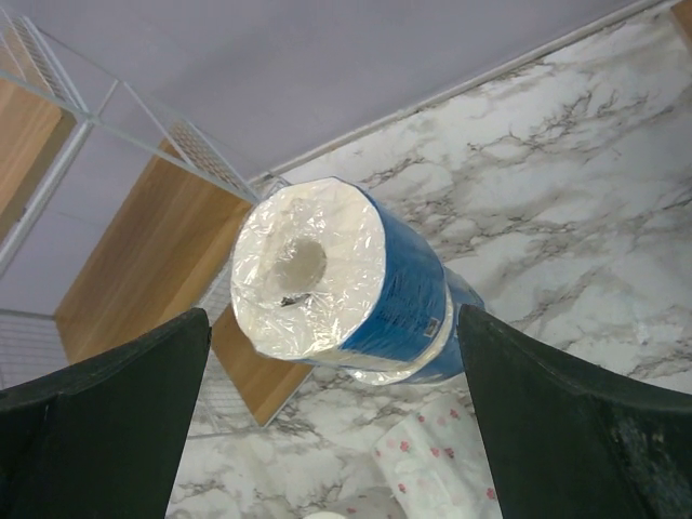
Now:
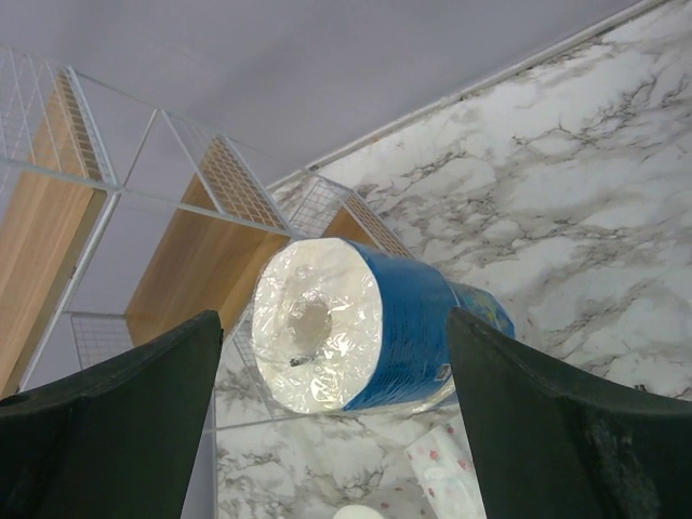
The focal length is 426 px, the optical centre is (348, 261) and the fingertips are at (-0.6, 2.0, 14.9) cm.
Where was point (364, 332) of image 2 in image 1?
[366, 261]
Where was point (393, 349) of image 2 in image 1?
[393, 282]
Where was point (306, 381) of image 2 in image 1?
[299, 321]
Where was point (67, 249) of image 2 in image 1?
[20, 182]
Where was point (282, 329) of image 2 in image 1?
[269, 273]
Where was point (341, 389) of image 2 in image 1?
[339, 325]
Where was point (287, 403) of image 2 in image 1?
[272, 352]
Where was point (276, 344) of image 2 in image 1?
[262, 288]
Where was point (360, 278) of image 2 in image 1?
[359, 211]
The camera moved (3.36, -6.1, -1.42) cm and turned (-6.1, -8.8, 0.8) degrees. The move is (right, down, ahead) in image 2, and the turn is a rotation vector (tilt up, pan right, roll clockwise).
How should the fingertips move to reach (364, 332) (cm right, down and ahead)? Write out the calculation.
Match in image 1: (366, 261)
Lens distortion: small
With the camera's turn undone = (366, 261) rotated by (6.1, 8.8, -0.8) degrees = (433, 214)
Disparity in y = 214 - 332 = -118 px
Pixels from centre = 214 - 261 = -47 px
Depth = (focal length * move down - pixels from centre * move ahead) / disparity = (426 * (-6.1) - (-47) * (-1.42)) / (-118) = (-2598.6 - 66.74) / (-118) = -2665.34 / (-118) = 22.6 cm
Right of the camera = (x - centre x) * depth / focal length = (364 - 348) * 22.6 / 426 = 0.8 cm
Down from the camera = (y - centre y) * depth / focal length = (332 - 261) * 22.6 / 426 = 3.8 cm
From the fingertips = (right, down, depth) - fingertips = (0.8, 3.8, 22.6) - (-0.6, 2.0, 14.9) = (1.4, 1.8, 7.7) cm
If I closed now, would that point be between the fingertips? no
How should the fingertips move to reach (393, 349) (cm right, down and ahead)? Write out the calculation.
Match in image 1: (393, 282)
Lens distortion: small
With the camera's turn undone = (393, 282) rotated by (6.1, 8.8, -0.8) degrees = (461, 235)
Disparity in y = 235 - 349 = -114 px
Pixels from centre = 235 - 261 = -26 px
Depth = (focal length * move down - pixels from centre * move ahead) / disparity = (426 * (-6.1) - (-26) * (-1.42)) / (-114) = (-2598.6 - 36.92) / (-114) = -2635.52 / (-114) = 23.1 cm
Right of the camera = (x - centre x) * depth / focal length = (393 - 348) * 23.1 / 426 = 2.4 cm
Down from the camera = (y - centre y) * depth / focal length = (349 - 261) * 23.1 / 426 = 4.8 cm
From the fingertips = (right, down, depth) - fingertips = (2.4, 4.8, 23.1) - (-0.6, 2.0, 14.9) = (3.0, 2.8, 8.2) cm
If I closed now, would that point be between the fingertips? no
